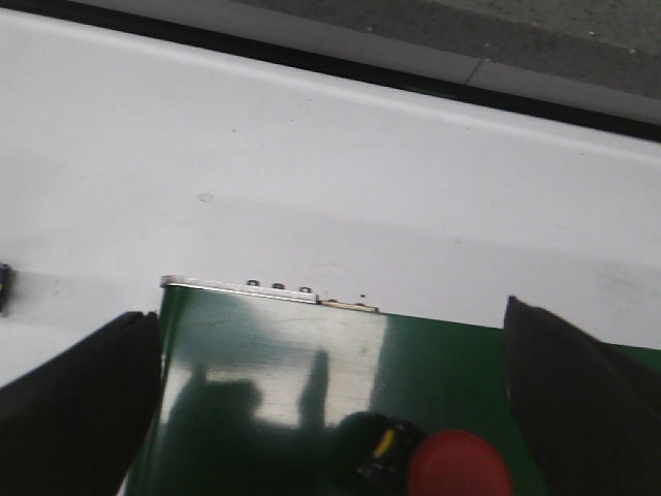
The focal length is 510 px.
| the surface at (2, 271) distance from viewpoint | 0.29 m |
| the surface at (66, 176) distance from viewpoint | 0.33 m |
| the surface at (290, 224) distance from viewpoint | 0.34 m |
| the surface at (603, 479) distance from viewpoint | 0.07 m |
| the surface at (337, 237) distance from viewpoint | 0.35 m |
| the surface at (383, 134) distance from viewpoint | 0.38 m |
